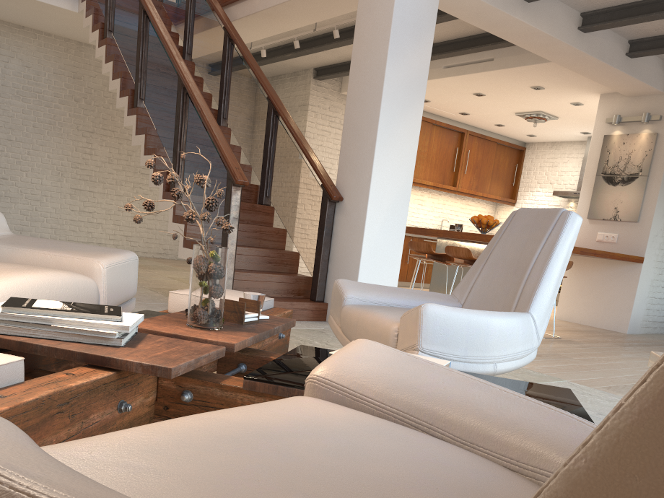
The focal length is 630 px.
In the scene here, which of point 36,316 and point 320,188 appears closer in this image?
point 36,316

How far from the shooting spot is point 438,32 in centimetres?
753

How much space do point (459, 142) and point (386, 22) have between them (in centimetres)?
645

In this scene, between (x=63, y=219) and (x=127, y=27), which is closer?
(x=127, y=27)

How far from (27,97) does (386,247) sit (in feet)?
20.2

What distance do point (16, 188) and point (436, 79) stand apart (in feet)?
19.1

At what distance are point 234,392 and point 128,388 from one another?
0.28 metres

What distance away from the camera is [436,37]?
7.72 m

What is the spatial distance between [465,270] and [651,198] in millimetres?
2481

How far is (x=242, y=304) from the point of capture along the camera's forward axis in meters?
2.31

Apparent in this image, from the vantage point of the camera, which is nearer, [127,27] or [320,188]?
[320,188]

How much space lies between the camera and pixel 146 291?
5.95 meters

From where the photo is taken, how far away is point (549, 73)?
25.2 feet

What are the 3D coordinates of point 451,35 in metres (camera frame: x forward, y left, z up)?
(7.60, -1.33, 2.33)

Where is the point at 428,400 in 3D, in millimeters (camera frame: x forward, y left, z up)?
(1141, -180, -279)

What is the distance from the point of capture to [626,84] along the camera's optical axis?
7466 millimetres

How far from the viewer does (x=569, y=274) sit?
8.26 m

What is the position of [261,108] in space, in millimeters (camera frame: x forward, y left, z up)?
(6375, 673, 1312)

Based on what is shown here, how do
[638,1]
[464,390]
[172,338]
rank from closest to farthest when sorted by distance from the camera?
[464,390] → [172,338] → [638,1]

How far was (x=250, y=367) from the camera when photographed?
2186 mm

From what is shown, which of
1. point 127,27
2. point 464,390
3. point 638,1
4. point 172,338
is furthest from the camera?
point 127,27

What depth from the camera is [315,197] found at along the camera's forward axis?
18.3 ft

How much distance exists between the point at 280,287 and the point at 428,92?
504 cm
